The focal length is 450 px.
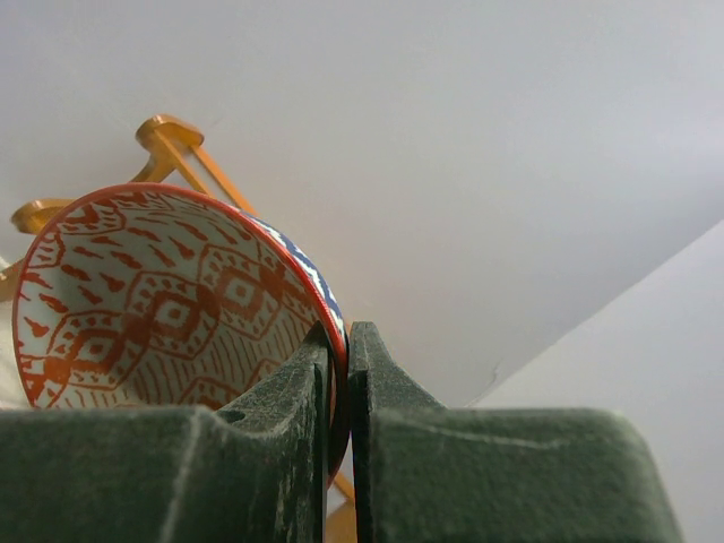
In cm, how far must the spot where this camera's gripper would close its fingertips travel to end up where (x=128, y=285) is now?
8.2

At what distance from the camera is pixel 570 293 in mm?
641

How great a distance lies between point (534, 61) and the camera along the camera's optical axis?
0.55 metres

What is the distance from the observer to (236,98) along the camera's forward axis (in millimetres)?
543

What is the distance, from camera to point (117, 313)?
0.17m

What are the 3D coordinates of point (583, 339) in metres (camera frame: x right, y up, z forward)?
(0.305, -0.092, 0.617)

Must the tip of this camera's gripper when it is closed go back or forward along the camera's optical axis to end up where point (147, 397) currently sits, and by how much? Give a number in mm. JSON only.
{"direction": "forward", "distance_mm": 25}

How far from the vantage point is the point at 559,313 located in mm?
649

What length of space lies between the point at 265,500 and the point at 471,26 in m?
0.60

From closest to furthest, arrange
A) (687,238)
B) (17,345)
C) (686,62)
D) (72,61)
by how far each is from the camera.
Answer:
(17,345) → (72,61) → (686,62) → (687,238)

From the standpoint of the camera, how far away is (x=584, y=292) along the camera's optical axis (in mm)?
642

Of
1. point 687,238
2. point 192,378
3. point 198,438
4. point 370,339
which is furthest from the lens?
point 687,238

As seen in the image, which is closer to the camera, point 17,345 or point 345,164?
point 17,345

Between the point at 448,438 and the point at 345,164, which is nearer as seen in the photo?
the point at 448,438

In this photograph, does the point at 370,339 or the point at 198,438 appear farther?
the point at 370,339

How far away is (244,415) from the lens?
7.4 cm

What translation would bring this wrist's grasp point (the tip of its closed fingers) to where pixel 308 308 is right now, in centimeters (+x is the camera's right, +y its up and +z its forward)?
(-1.3, 0.6, 0.9)

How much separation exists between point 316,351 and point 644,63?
642mm

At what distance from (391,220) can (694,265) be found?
1.326ft

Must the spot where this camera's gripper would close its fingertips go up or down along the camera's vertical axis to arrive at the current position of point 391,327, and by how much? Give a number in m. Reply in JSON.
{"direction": "down", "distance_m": 0.059}

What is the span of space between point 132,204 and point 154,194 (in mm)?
11

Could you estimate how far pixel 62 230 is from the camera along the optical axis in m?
0.14

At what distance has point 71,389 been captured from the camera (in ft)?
0.53

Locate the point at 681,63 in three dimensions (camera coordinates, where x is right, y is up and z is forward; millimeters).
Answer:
(402, 266, 558)

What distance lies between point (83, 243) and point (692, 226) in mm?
737

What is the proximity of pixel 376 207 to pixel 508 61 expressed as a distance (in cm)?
24.4

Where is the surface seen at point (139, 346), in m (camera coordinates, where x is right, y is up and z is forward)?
(-0.087, -0.028, 0.172)
